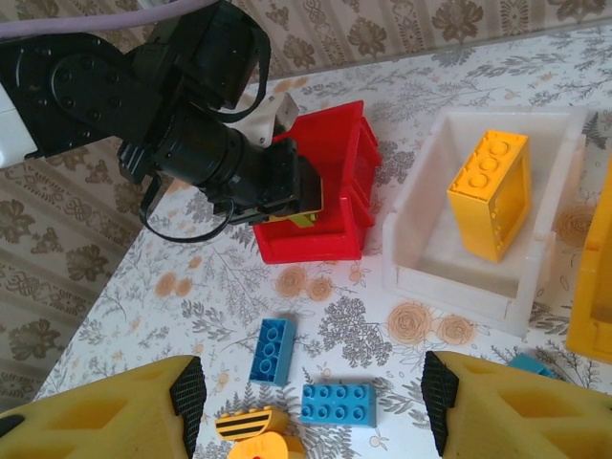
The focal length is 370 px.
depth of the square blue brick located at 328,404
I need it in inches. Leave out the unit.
12.6

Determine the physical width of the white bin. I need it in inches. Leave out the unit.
4.7

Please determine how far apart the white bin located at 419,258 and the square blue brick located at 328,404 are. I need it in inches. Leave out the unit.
6.3

